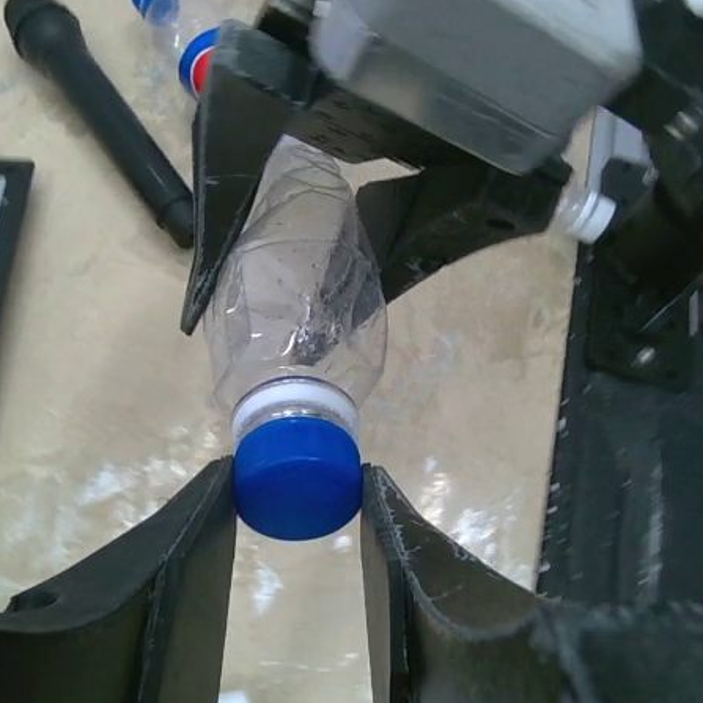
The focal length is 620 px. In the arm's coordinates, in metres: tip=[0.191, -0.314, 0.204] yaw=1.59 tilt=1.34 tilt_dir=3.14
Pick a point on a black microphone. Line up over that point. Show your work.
Black microphone: at (99, 118)
Where the gripper would land: (297, 475)
Offset right in the picture ≈ -0.127 m
Offset up in the picture ≈ 0.295 m
Picture right, in the arm's axes = (cos(yaw), sin(yaw)) = (cos(1.59), sin(1.59)) = (-0.019, 1.000)
Picture up, in the arm's axes = (-sin(yaw), cos(yaw)) = (-1.000, -0.019)
Move = offset right × picture right + offset up × picture up = -0.127 × (-0.019, 1.000) + 0.295 × (-1.000, -0.019) = (-0.293, -0.133) m
Goal = tip + move = (0.191, -0.314) + (-0.293, -0.133) = (-0.102, -0.447) m
Distance to move = √((-0.293)² + (-0.133)²) = 0.322 m
Lined up to begin with (within 0.02 m)? 0.322 ≥ 0.02, so no
